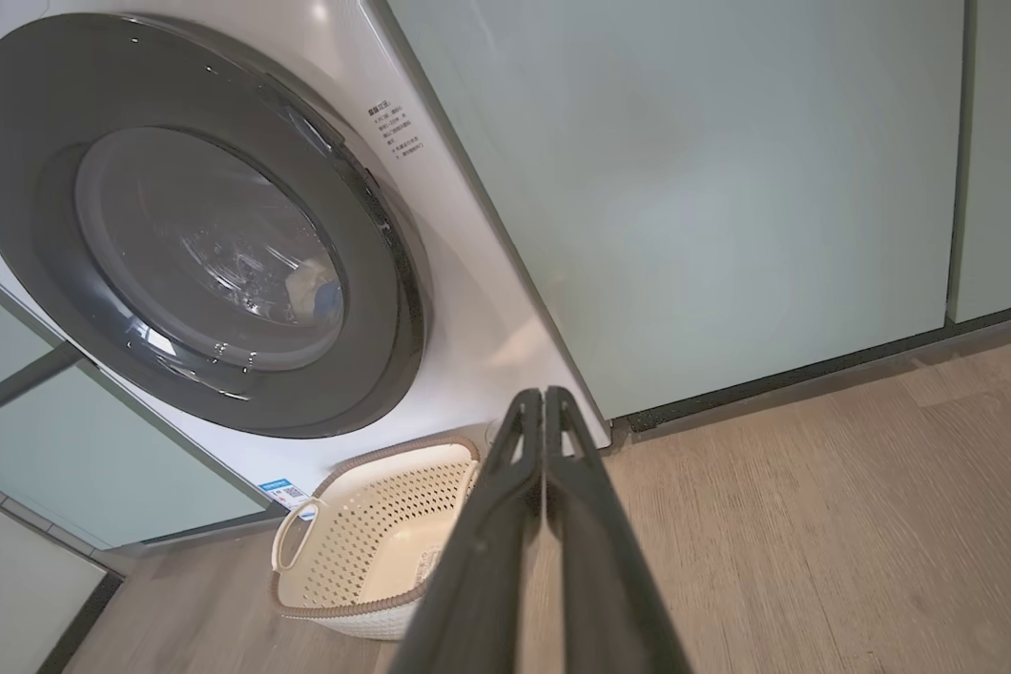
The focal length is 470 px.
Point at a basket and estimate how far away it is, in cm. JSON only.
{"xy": [351, 580], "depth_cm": 67.0}
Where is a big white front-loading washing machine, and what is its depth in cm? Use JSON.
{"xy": [207, 196], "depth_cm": 47.0}
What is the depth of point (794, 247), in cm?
46.4
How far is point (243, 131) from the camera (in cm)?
38.6
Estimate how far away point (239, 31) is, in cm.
35.4
